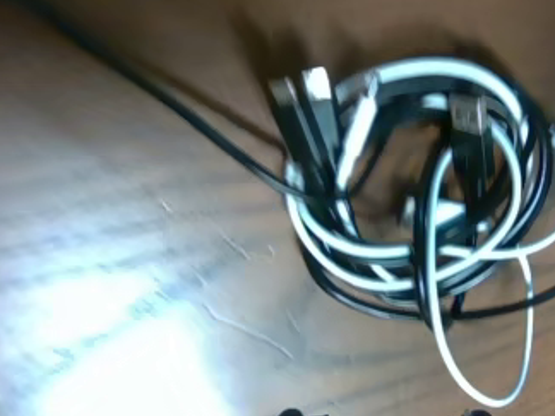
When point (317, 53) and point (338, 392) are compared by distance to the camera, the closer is point (317, 53).
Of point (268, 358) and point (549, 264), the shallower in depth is point (268, 358).
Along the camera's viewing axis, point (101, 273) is 18.0 centimeters out.
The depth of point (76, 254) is 17.6 centimeters.
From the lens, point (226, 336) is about 19.8 centimeters away.
